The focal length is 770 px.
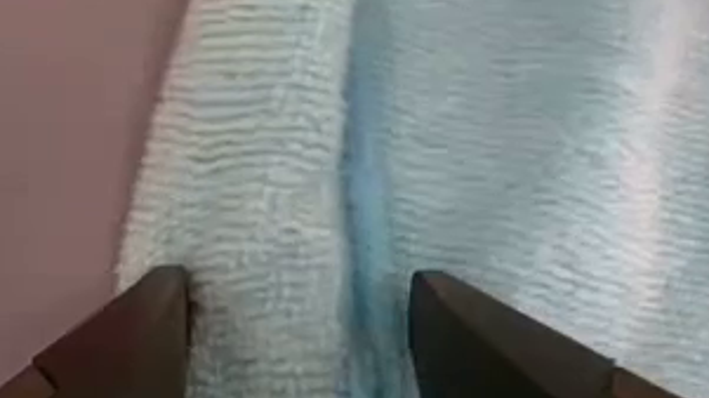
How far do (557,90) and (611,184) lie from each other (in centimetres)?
1.8

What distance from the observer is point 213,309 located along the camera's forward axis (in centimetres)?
10.8

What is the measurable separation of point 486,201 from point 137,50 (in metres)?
0.064

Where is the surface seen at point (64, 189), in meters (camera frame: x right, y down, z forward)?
(-0.046, -0.001, 0.116)

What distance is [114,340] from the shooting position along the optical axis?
7.7cm

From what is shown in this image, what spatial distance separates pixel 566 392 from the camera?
74mm

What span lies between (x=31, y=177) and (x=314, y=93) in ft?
0.152

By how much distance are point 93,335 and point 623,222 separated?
0.096m

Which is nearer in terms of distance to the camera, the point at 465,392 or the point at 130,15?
the point at 465,392

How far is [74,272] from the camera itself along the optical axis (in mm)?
115

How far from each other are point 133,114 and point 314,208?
0.036m

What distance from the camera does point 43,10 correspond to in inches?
4.67

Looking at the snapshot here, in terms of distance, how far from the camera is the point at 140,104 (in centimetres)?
12.4

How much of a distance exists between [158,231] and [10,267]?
24 mm

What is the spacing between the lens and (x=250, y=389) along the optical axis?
0.107 meters

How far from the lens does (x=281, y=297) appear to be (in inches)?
4.28

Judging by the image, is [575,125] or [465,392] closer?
[465,392]

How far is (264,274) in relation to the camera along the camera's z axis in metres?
0.109

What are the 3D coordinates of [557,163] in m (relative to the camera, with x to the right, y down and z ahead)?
(0.033, -0.006, 0.136)

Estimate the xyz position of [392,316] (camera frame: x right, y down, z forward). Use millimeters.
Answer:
(5, 18, 122)
